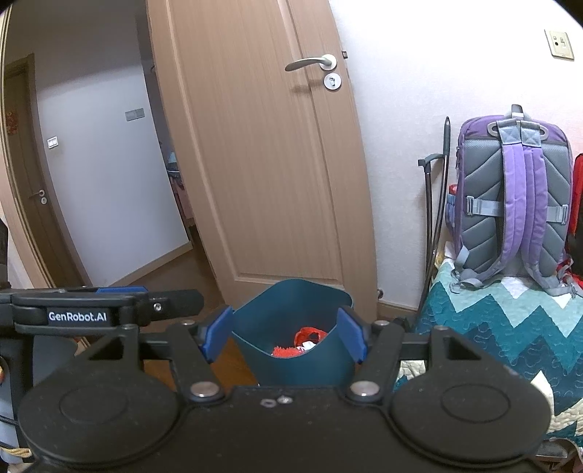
Compute the depth of the point at 388,187 in camera coordinates. Use mm.

~861 mm

Camera-to-point at 377,258 range (mm)?

~1020 mm

dist the point at 191,374 to the point at 281,106 (mm)?

~894 mm

